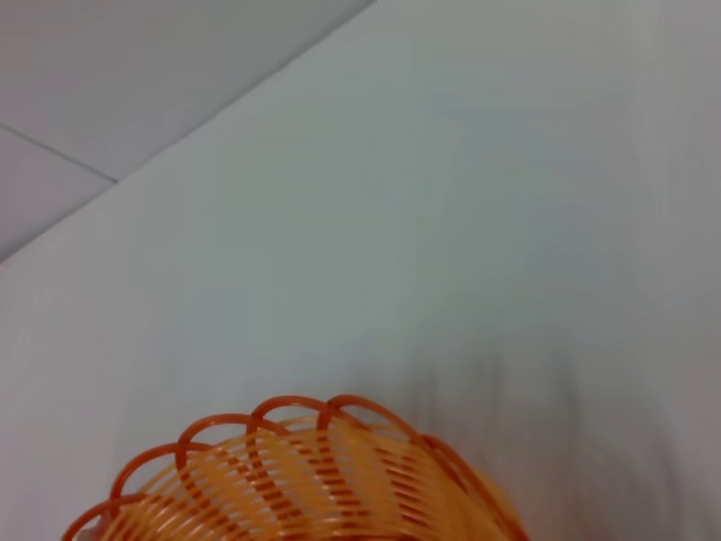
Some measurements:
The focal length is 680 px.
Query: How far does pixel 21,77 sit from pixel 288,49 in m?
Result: 0.183 m.
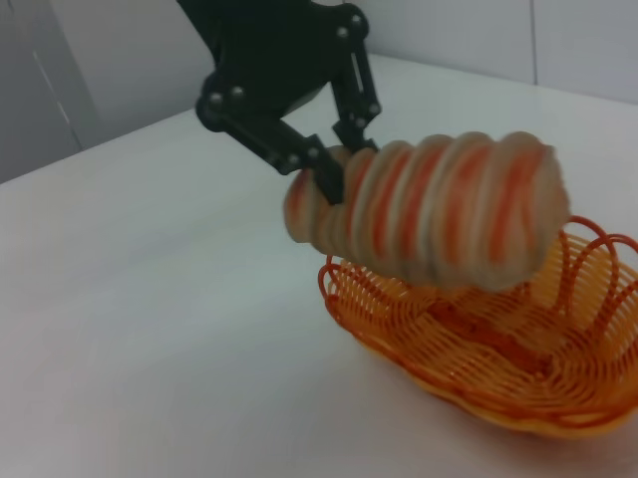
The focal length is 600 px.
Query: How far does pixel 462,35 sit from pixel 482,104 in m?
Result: 0.133 m.
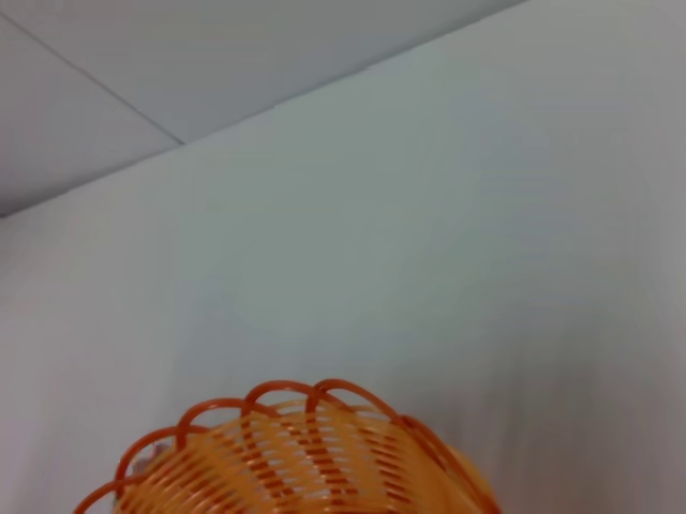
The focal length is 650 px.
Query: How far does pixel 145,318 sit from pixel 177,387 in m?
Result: 0.087 m.
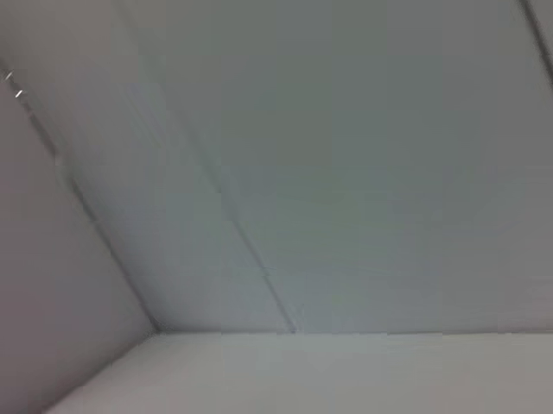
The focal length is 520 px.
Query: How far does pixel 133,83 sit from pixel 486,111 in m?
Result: 0.477 m.
